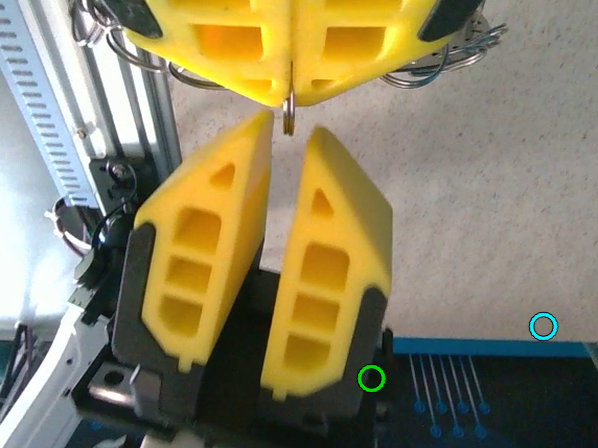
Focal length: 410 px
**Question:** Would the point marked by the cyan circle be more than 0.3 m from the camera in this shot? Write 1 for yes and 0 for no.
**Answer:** 1

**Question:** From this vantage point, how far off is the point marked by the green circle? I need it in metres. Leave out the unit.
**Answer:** 0.134

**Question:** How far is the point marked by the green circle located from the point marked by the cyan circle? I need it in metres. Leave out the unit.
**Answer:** 0.657

